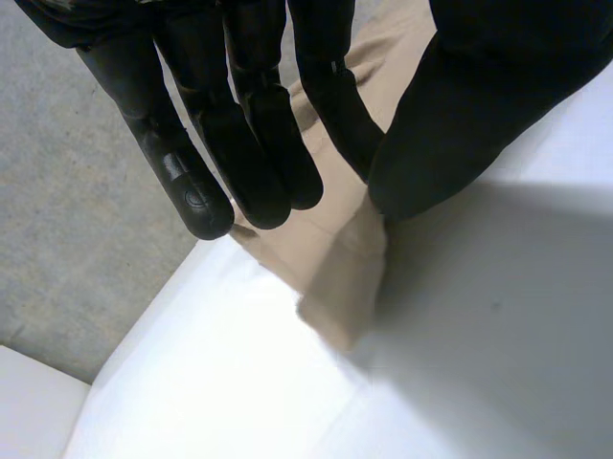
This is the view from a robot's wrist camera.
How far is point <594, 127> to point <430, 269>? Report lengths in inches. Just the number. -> 3.0
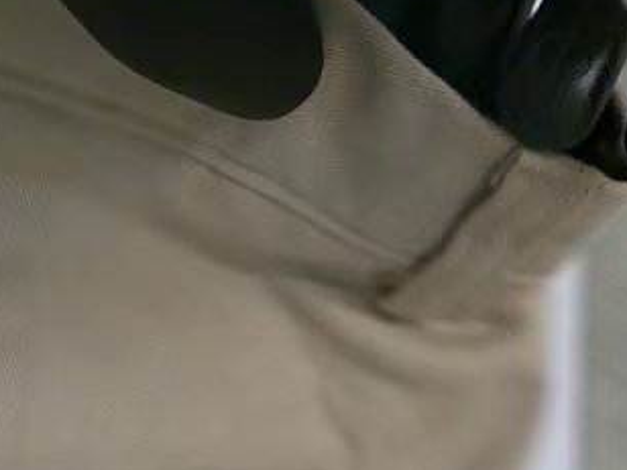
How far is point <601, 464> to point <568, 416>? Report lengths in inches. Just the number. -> 1.7
